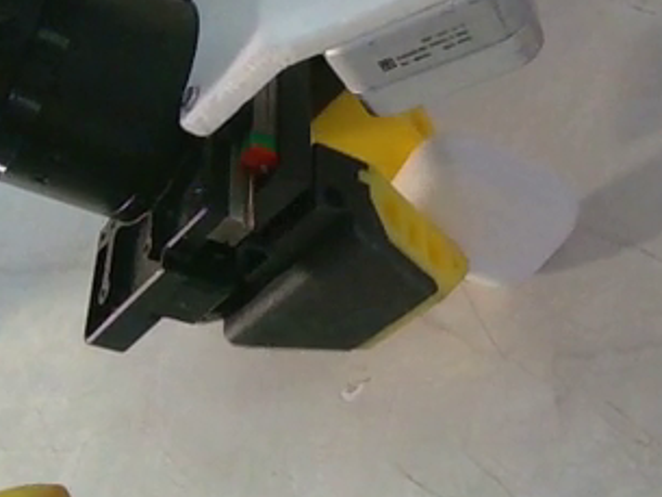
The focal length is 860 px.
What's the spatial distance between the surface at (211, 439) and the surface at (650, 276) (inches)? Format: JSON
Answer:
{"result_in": 6.5}
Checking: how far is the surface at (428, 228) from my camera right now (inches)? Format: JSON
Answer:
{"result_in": 8.9}
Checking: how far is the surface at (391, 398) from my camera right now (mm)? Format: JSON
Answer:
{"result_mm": 290}
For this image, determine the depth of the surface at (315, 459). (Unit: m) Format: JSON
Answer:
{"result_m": 0.297}
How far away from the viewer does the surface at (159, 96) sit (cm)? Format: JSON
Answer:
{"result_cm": 19.3}
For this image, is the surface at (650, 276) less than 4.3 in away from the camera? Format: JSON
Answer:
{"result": false}
